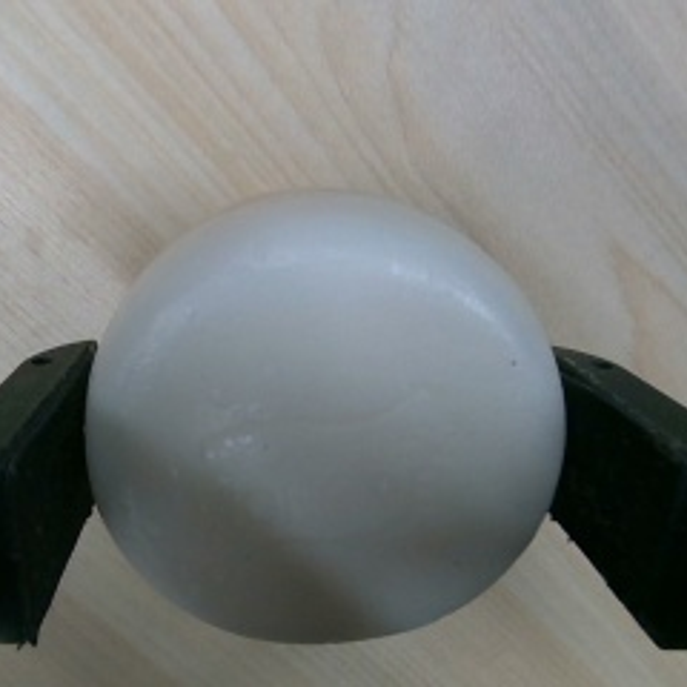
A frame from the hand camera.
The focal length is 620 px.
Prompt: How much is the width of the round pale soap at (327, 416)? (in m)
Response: About 0.062m.

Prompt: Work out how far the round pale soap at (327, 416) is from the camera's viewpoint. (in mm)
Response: About 75mm.

